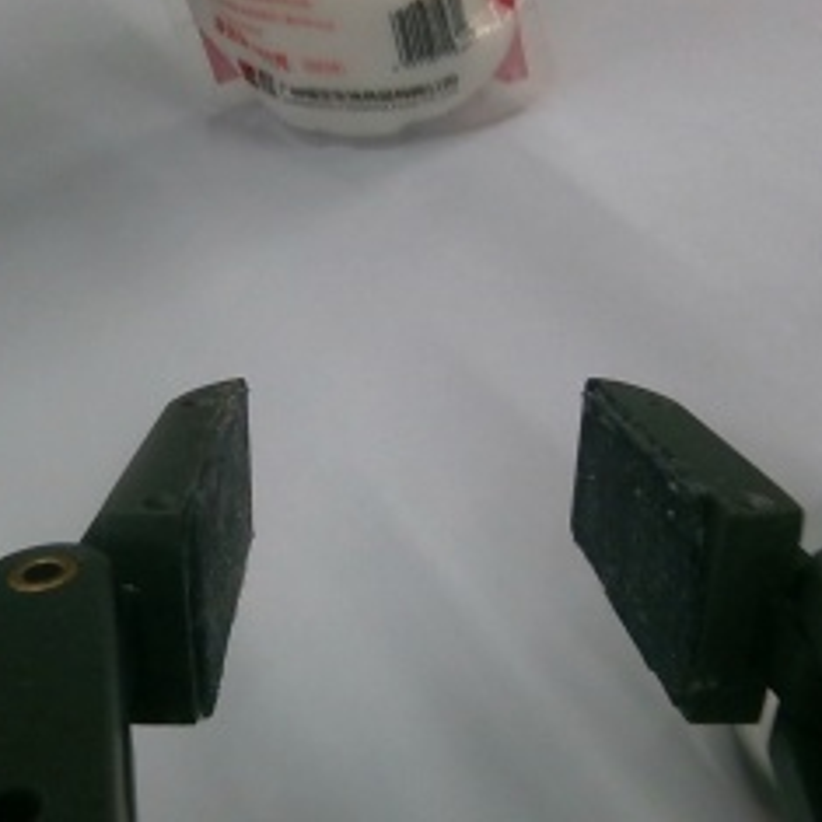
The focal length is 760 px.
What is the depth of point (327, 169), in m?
0.256
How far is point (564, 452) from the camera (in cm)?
18.7
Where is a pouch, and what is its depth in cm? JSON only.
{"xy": [369, 36], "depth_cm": 21.5}
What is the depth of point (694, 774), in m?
0.146
